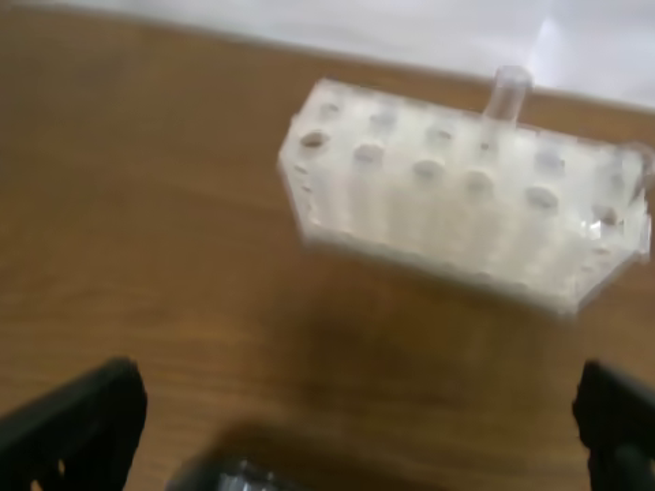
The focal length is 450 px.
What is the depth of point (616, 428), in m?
0.079
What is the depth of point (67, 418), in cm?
7.4
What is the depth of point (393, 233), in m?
0.267
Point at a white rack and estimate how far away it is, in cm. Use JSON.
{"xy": [455, 205], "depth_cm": 22.2}
